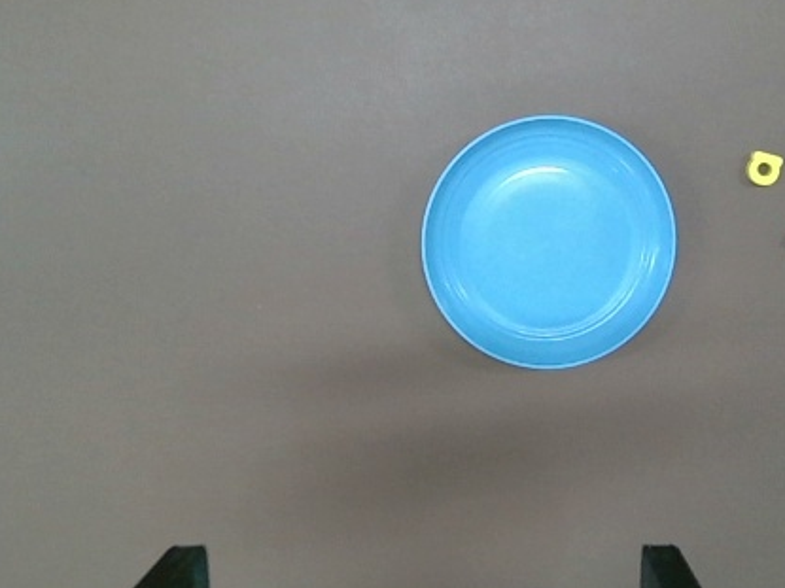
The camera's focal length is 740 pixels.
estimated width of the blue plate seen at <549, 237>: 20cm
